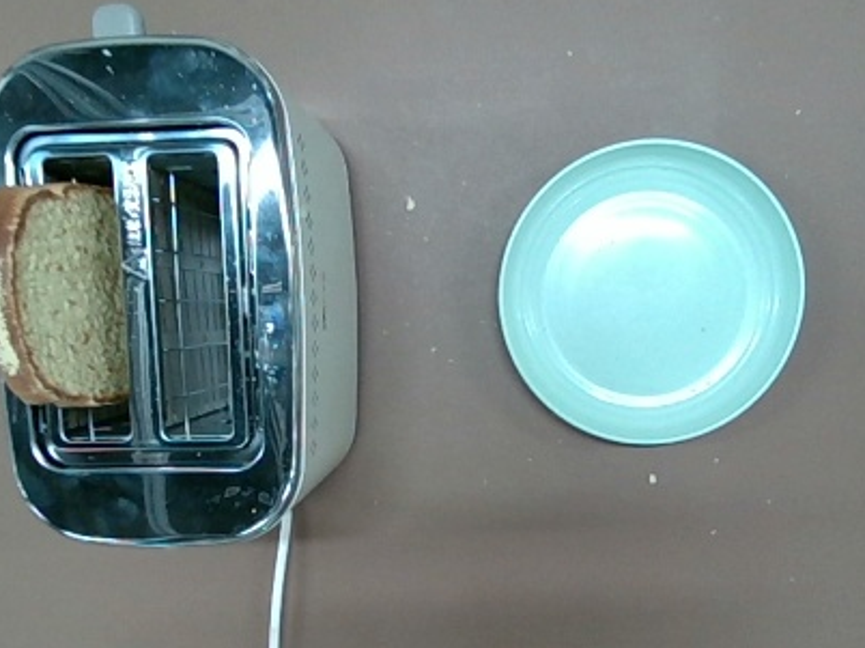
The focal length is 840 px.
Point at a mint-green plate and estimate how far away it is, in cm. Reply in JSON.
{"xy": [650, 270], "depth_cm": 56.0}
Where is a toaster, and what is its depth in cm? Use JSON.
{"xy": [224, 177], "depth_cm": 39.4}
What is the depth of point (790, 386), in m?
0.572
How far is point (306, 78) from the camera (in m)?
0.563
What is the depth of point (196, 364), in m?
0.438
